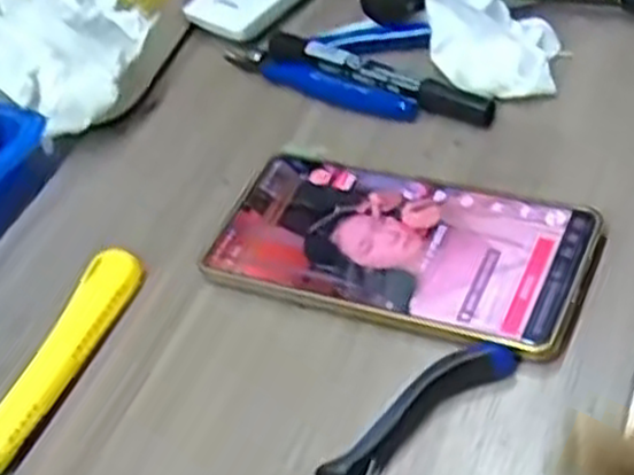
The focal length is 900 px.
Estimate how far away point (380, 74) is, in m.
0.450
